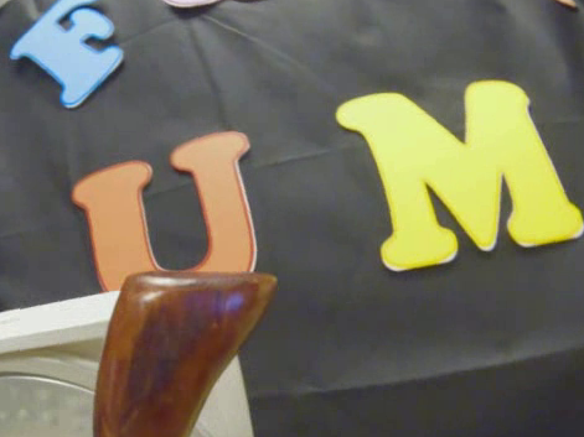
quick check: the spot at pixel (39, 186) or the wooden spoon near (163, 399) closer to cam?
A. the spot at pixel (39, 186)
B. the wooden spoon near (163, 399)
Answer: B
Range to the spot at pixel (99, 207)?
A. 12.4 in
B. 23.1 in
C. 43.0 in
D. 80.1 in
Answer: B
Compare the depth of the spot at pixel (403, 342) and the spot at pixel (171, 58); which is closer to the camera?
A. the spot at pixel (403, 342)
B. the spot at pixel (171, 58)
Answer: A
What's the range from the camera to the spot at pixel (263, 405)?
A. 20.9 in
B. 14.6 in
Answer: A
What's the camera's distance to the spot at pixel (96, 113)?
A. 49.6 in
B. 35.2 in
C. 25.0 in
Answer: C
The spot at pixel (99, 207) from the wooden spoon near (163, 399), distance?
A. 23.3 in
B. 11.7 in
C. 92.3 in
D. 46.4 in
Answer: A
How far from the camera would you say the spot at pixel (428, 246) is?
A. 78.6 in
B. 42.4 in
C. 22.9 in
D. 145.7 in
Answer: C
